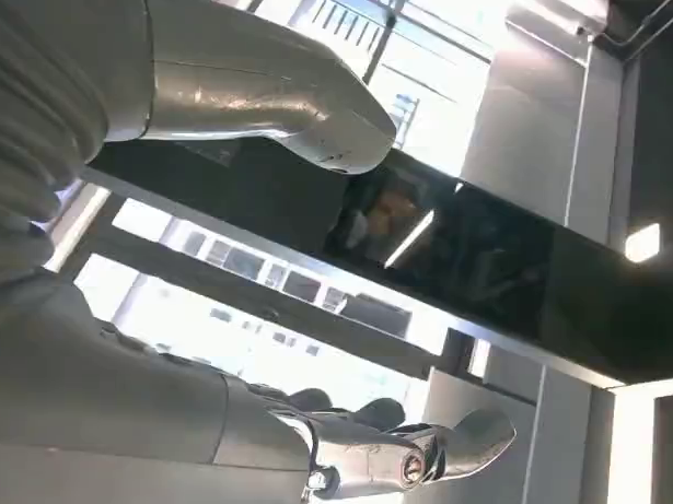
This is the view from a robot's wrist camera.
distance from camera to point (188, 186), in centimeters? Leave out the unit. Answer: 43.3
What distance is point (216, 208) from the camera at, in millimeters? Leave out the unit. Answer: 430
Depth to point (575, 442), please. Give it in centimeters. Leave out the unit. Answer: 256.5
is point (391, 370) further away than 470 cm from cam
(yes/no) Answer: no
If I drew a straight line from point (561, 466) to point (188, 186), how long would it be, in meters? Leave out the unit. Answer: 2.784
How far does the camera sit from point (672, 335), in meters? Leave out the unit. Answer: 0.428
